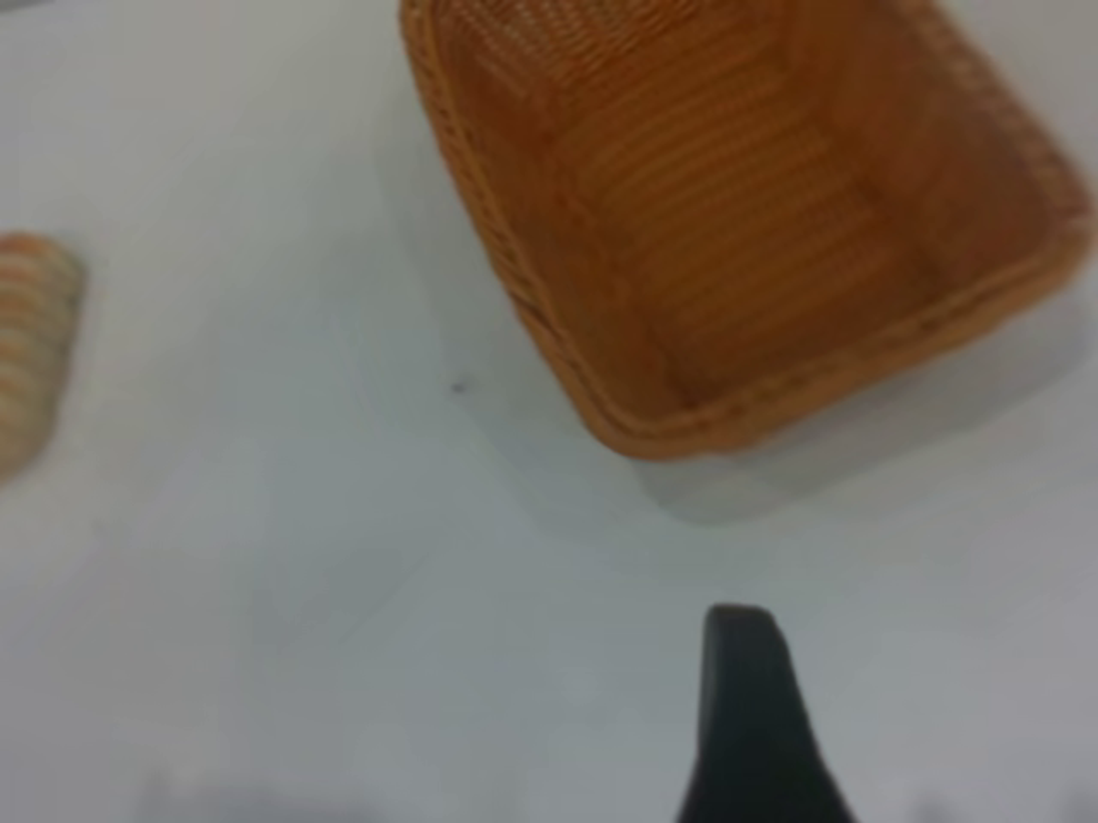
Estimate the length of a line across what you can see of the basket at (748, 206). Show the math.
Actual span ≈ 19.4 cm
Opposite edges: (493, 262), (961, 40)
Span in the image = √((961 - 493)² + (262 - 40)²) = 518 px
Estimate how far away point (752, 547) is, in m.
0.450
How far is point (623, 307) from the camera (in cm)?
49.3
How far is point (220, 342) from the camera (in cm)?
59.3
